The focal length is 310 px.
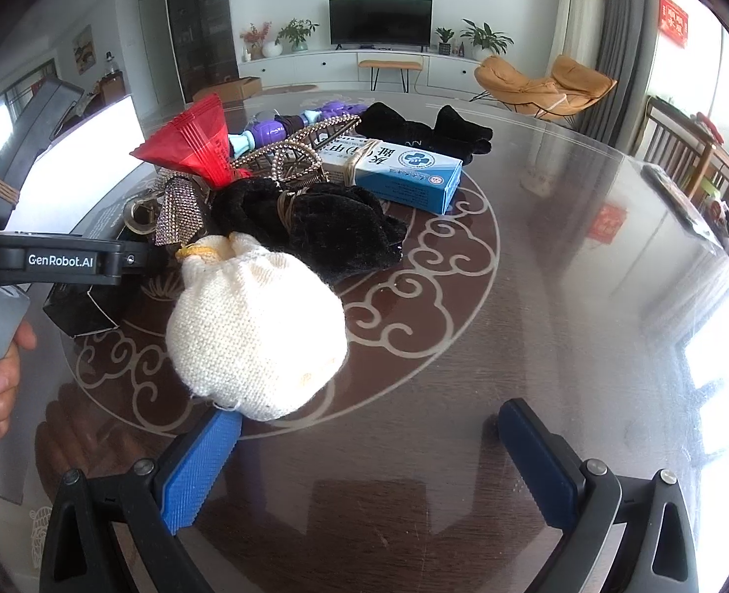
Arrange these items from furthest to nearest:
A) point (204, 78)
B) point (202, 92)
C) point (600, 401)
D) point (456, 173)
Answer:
point (204, 78) > point (202, 92) > point (456, 173) > point (600, 401)

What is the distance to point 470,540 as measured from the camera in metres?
0.08

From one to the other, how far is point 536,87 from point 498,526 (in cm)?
181.0

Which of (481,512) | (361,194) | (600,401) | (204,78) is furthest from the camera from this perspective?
(204,78)

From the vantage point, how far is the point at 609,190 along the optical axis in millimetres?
240

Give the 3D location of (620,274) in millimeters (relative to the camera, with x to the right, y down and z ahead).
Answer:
(181, -19, 159)

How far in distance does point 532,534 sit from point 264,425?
0.11 metres

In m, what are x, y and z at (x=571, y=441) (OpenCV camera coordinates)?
(0.088, 0.060, 0.096)

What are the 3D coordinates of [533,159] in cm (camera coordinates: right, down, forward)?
(17.7, -14.7, 26.2)

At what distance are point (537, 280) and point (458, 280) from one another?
49mm

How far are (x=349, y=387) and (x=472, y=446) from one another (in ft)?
0.17

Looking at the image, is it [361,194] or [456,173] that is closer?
[361,194]

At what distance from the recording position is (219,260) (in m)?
0.12

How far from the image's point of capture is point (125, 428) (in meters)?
0.10

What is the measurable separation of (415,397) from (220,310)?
7.8 centimetres

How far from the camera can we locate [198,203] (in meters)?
0.13

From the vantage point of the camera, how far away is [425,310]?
140mm

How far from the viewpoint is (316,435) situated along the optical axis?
10.4 cm

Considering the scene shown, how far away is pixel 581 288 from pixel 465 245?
78 millimetres

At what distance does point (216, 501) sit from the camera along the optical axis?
0.09 meters

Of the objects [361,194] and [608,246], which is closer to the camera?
[361,194]

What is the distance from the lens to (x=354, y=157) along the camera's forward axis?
0.18 metres

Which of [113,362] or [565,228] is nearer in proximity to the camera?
[113,362]
